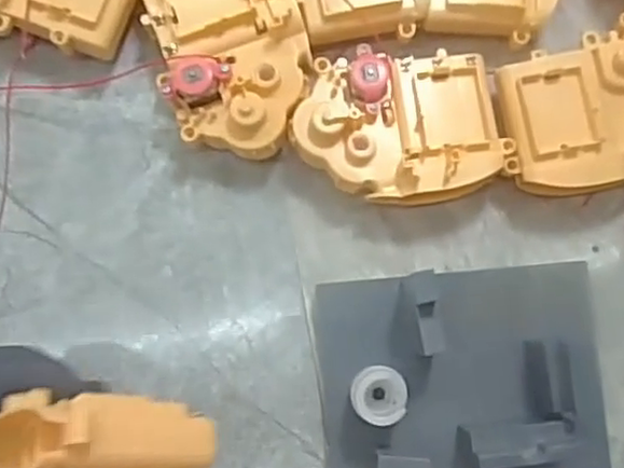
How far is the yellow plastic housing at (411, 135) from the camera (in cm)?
34.6
